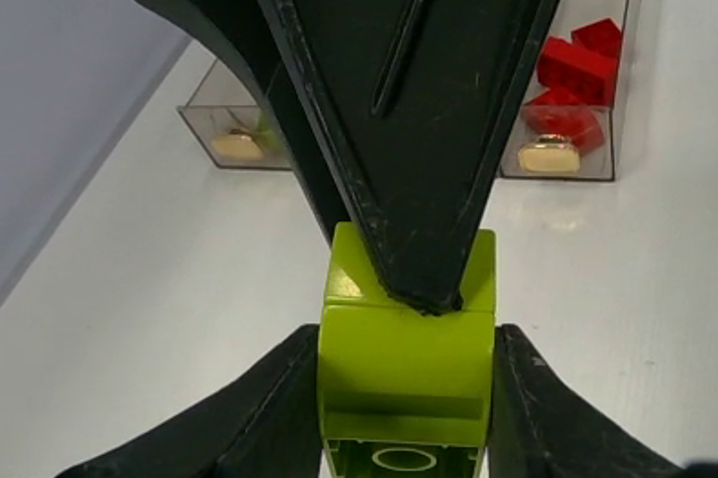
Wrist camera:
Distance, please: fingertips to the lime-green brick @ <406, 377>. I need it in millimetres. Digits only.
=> 21
